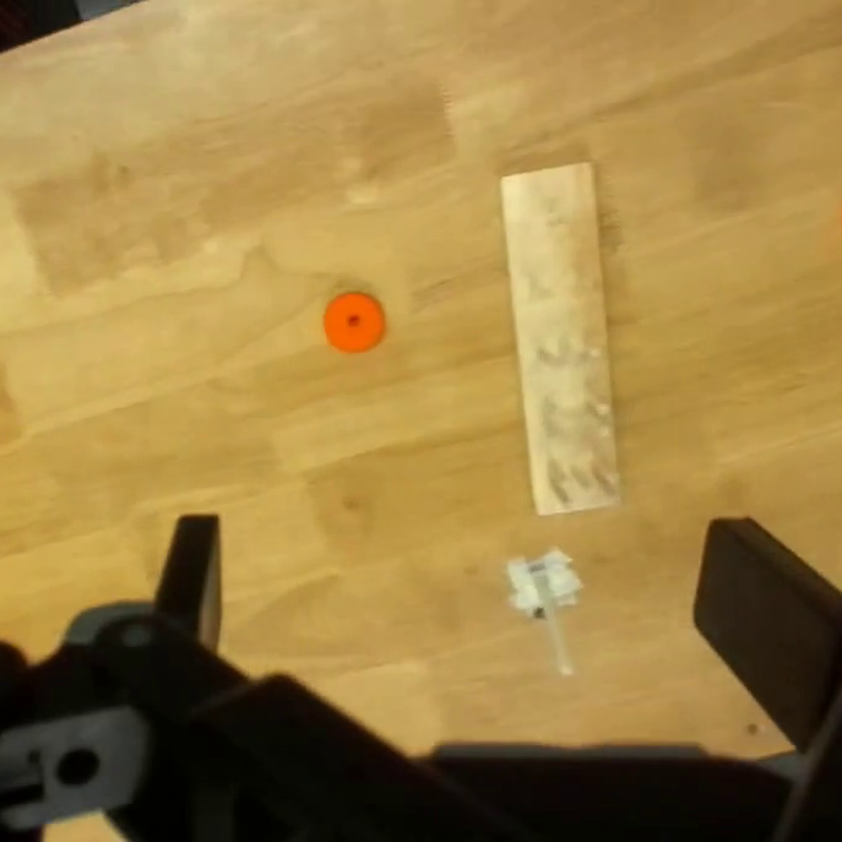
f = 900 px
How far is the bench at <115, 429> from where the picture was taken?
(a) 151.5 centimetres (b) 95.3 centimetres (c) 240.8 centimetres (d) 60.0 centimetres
(d) 60.0 centimetres
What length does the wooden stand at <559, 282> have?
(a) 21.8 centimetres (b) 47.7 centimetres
(a) 21.8 centimetres
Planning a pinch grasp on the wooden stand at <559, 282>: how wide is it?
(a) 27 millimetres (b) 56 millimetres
(b) 56 millimetres
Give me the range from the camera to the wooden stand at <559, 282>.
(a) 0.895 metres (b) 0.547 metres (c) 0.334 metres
(b) 0.547 metres
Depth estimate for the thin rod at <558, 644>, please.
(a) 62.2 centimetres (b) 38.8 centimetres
(a) 62.2 centimetres
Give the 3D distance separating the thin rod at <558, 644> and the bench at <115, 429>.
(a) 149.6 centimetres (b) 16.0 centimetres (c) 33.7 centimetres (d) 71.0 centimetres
(c) 33.7 centimetres
